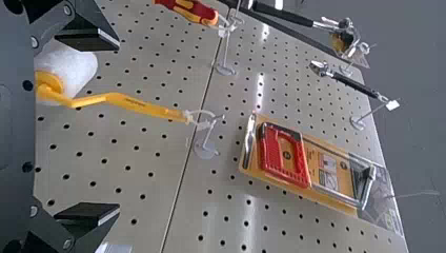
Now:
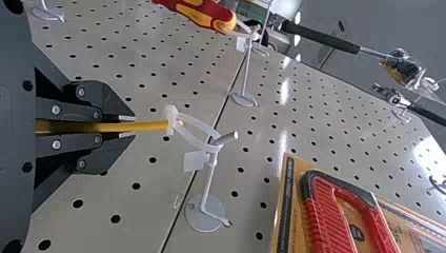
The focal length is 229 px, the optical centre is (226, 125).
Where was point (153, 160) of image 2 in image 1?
[170, 120]
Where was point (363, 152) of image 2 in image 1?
[307, 103]
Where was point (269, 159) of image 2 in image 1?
[242, 114]
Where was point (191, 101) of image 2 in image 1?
[188, 75]
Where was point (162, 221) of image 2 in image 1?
[182, 154]
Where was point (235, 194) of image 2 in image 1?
[221, 137]
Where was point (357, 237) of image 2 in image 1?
[286, 157]
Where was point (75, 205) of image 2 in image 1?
[135, 148]
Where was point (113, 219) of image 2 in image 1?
[156, 154]
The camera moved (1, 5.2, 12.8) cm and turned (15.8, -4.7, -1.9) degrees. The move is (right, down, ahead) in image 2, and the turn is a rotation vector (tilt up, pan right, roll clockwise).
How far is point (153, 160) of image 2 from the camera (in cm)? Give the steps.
Match in image 1: (170, 120)
Lens distortion: small
Without the rotation = (170, 120) rotated by (-15.8, 4.7, 1.9) degrees = (187, 182)
Parallax in x = 187 − 153 = 34 px
Pixels from centre = 187 − 226 = -39 px
Depth = (focal length × move right − pixels from centre × move ahead) / parallax = (229 × 1 − (-39) × 12.8) / 34 = (229 − (-499.2)) / 34 = 728.2 / 34 = 21.4 cm
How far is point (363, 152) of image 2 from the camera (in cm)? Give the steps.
Match in image 1: (307, 103)
Lens distortion: small
Without the rotation = (307, 103) rotated by (-15.8, 4.7, 1.9) degrees = (330, 170)
Parallax in x = 330 − 363 = -33 px
Pixels from centre = 330 − 226 = 104 px
Depth = (focal length × move right − pixels from centre × move ahead) / parallax = (229 × 1 − 104 × 12.8) / (-33) = (229 − 1331.2) / (-33) = -1102.2 / (-33) = 33.4 cm
